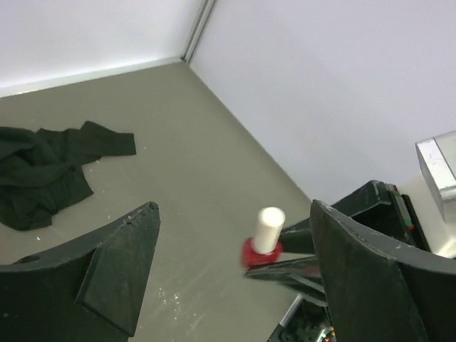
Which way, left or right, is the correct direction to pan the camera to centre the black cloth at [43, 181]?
Left
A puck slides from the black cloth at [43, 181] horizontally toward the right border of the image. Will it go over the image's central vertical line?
Yes
